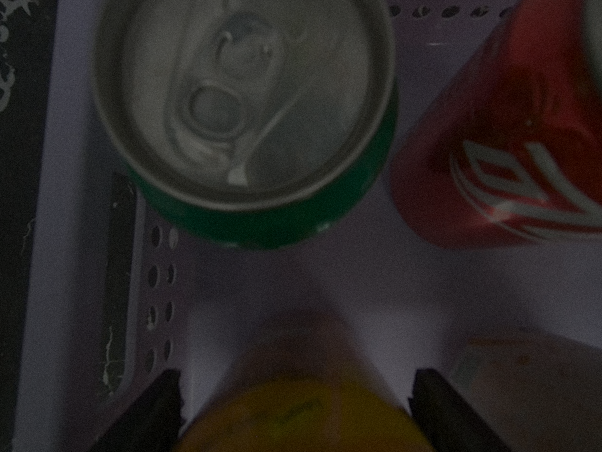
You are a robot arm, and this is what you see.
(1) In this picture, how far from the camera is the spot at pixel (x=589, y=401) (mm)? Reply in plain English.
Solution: Looks like 93 mm.
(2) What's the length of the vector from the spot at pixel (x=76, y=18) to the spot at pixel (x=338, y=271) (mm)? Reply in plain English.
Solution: 136 mm or so.
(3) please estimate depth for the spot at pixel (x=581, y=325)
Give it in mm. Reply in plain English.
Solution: It's 164 mm away.
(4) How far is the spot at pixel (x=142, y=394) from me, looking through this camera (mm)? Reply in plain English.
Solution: I'd estimate 80 mm.
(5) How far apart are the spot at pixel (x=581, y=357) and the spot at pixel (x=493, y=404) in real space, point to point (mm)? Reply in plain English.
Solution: About 33 mm, straight-line.
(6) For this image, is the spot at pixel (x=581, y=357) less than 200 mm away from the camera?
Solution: yes
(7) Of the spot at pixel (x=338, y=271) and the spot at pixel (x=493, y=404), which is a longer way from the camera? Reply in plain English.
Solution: That would be the spot at pixel (x=338, y=271).
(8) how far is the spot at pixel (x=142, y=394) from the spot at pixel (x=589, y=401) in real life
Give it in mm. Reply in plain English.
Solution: I get 118 mm.
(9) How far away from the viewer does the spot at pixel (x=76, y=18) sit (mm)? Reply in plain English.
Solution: 91 mm.
